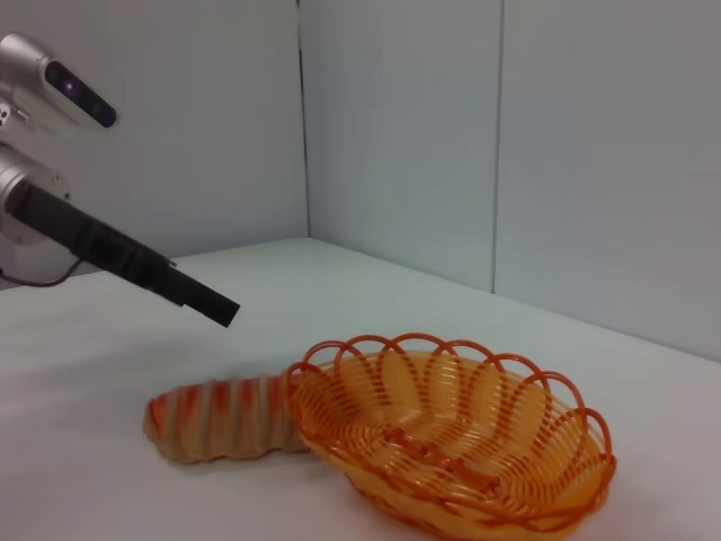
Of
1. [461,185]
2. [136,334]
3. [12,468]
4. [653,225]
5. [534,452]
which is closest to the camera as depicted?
[534,452]

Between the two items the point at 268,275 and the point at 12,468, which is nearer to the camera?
the point at 12,468

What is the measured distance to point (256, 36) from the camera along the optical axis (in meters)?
0.998

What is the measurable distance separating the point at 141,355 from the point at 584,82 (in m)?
0.466

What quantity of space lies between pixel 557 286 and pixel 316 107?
19.84 inches

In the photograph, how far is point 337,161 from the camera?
39.17 inches

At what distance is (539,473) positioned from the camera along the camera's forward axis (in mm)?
369

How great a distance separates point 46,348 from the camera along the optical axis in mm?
646

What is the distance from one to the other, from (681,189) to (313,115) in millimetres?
606

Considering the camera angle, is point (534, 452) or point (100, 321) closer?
point (534, 452)

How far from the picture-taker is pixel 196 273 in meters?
0.886

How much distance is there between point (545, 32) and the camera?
64.0 centimetres

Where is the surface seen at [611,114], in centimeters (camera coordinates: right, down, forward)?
(21.0, -13.6, 59.5)

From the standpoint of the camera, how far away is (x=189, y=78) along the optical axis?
95.8 cm

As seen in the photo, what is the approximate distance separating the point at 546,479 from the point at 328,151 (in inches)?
28.61

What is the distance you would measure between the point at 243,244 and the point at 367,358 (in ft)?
2.119

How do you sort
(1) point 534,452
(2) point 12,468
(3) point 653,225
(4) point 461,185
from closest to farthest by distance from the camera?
(1) point 534,452 → (2) point 12,468 → (3) point 653,225 → (4) point 461,185

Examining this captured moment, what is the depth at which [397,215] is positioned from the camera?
88.9cm

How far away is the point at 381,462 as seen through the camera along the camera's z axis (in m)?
0.388

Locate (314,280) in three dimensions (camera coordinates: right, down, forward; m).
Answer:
(-0.065, 0.010, 0.837)

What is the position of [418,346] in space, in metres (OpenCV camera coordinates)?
(0.046, 0.068, 0.616)

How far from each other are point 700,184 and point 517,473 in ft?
0.988

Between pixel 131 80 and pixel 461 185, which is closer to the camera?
pixel 461 185
